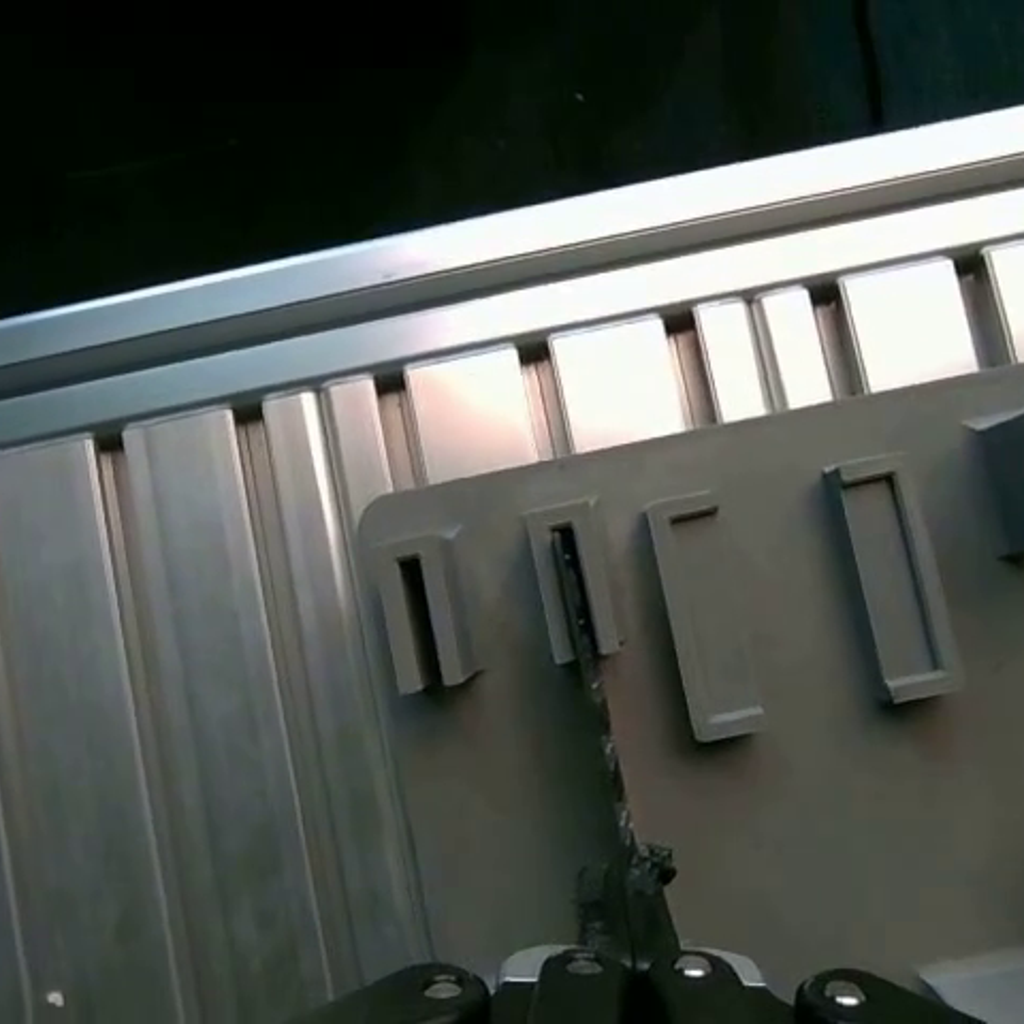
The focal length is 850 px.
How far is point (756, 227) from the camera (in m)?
0.226
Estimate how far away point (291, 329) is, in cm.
22.7
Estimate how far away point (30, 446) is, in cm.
22.7
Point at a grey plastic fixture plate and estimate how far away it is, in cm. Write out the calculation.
Position in the image: (865, 702)
Opposite edges: (793, 412), (793, 982)
Size in pixels = 982 - 412 = 570 px
Physical size ≈ 14.2 cm
Depth = focal length × physical size / size in pixels = 850 × 14.2 / 570 = 21.2 cm
